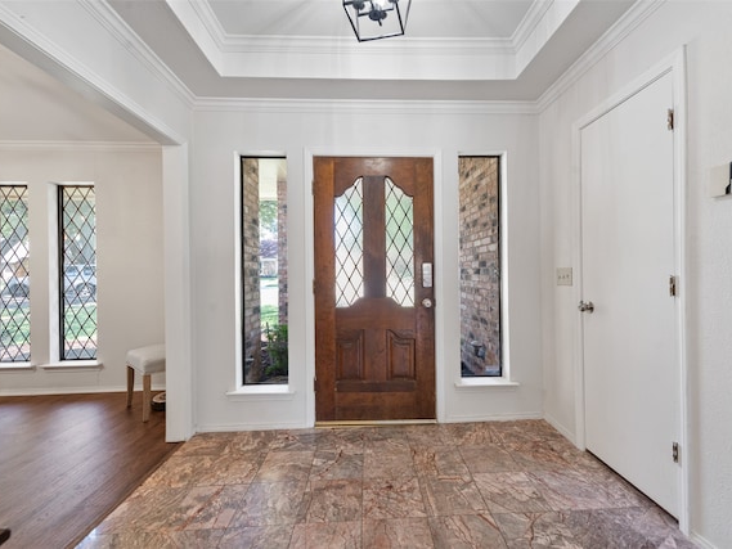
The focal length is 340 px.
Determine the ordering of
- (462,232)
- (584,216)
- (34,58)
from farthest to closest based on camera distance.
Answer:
(462,232), (584,216), (34,58)

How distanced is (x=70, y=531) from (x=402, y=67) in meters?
3.09

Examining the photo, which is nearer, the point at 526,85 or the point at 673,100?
the point at 673,100

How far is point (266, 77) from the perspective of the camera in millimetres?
2267

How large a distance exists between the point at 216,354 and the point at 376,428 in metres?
1.30

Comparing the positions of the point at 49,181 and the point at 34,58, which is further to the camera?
the point at 49,181

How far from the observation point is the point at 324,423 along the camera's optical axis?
2.59 metres

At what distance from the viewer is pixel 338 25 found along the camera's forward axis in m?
2.10

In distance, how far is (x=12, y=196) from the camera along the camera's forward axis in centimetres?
362

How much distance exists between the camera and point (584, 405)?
215cm

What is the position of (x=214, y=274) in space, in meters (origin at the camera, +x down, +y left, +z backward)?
(0.00, 1.12, -2.57)

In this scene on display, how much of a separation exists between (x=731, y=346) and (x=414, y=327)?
1687 millimetres

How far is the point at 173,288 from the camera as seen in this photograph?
2.42 metres

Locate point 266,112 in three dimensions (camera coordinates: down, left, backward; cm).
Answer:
(-121, 73, -257)

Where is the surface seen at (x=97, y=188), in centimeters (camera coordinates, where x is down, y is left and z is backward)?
(-86, 268, -348)

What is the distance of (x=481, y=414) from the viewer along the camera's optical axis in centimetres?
260

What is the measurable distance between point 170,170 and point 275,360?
6.16 ft

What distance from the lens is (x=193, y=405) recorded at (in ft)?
8.30

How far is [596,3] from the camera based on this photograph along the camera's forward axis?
1640 mm

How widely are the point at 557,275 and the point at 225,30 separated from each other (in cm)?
272

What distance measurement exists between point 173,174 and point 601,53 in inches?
110

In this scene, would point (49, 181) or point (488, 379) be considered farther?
point (49, 181)

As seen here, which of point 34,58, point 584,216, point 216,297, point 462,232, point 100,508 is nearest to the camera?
point 34,58
